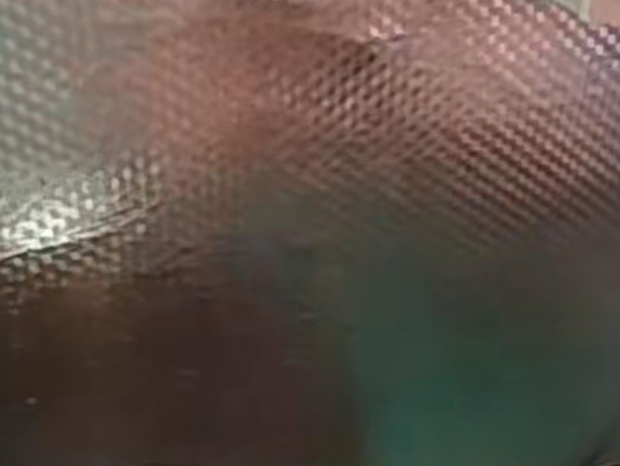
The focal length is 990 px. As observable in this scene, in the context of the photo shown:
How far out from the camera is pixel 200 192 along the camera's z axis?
62.1 cm

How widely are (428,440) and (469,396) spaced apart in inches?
2.18

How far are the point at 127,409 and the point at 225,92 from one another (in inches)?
15.23

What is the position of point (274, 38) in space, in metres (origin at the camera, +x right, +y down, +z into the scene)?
(-0.019, -0.110, 0.579)

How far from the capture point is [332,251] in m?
0.688

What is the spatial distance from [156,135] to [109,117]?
0.029 m

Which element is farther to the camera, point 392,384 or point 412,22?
point 392,384

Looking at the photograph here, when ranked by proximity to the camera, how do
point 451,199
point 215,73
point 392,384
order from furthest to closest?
1. point 392,384
2. point 451,199
3. point 215,73

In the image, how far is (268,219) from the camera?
2.155ft

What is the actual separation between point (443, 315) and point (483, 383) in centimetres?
8.3

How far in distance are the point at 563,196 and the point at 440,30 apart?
183 millimetres

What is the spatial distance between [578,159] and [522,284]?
155 millimetres

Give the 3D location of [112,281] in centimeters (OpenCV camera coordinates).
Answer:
(-12.4, 3.2, 63.7)

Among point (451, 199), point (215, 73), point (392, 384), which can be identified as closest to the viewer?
point (215, 73)

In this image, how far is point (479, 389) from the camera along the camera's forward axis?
0.873 m

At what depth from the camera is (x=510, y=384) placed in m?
0.872

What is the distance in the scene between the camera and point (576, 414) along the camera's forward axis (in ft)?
2.866

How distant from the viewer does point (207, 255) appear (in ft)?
2.129

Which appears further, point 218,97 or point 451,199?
point 451,199

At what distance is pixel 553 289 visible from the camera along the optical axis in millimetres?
819

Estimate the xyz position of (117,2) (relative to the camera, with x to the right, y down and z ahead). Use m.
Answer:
(-0.100, -0.120, 0.543)

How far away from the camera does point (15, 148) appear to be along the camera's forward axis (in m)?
0.570
